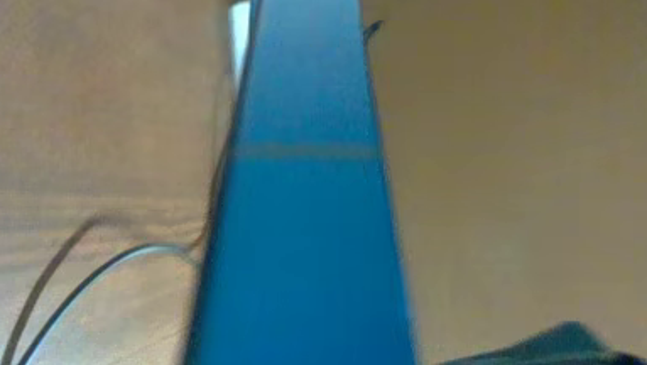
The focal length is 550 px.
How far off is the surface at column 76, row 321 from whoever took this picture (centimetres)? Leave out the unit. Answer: 31
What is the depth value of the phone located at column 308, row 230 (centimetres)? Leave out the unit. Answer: 6
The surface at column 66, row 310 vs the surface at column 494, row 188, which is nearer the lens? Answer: surface at column 66, row 310
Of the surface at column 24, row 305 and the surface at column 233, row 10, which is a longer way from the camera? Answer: surface at column 233, row 10
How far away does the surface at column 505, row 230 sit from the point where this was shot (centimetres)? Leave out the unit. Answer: 86
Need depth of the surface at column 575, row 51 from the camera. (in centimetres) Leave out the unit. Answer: 83
